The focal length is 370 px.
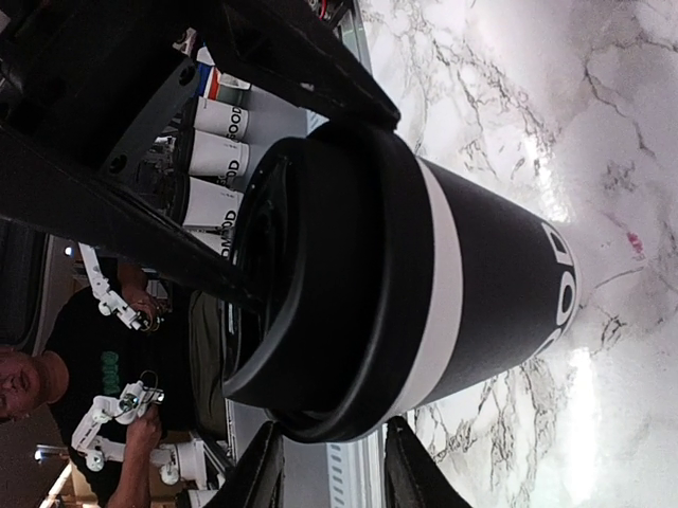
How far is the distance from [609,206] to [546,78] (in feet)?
0.23

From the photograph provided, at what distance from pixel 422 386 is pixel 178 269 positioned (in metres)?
0.06

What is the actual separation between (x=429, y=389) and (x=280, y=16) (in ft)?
0.31

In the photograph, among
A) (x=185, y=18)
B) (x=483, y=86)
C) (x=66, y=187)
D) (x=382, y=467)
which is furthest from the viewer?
(x=382, y=467)

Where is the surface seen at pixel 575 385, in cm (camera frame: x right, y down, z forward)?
(10.3, 5.6, 12.3)

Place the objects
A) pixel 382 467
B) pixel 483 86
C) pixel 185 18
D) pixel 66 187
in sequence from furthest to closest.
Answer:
pixel 382 467 > pixel 483 86 > pixel 185 18 > pixel 66 187

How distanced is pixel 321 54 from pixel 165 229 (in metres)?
0.05

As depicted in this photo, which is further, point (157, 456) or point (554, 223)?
point (157, 456)

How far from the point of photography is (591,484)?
10.4cm

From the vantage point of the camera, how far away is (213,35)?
0.330 ft

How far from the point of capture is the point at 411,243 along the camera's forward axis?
68 millimetres

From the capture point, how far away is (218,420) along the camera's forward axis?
75.6 cm

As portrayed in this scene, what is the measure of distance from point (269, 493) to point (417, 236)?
0.07 metres

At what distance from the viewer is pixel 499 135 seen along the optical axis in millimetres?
170

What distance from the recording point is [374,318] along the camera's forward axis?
67mm

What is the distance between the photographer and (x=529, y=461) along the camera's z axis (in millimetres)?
134

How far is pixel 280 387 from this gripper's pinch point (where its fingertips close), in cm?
3.5

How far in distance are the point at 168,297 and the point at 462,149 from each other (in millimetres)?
983

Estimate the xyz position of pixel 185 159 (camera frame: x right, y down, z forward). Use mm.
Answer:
(-244, -156, 572)

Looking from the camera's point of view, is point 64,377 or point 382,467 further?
point 64,377

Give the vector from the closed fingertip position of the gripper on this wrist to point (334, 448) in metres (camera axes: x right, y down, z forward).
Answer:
(0.002, 0.123, 0.199)

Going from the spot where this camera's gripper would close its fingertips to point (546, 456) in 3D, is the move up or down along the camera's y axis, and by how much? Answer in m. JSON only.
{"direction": "down", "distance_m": 0.041}

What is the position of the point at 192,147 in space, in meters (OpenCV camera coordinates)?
(-0.233, -0.175, 0.570)

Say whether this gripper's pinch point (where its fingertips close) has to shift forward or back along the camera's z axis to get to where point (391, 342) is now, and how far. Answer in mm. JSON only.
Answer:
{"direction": "back", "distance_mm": 28}

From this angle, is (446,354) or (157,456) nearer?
(446,354)

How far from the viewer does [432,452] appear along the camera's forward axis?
0.19 meters

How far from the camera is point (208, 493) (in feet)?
1.66
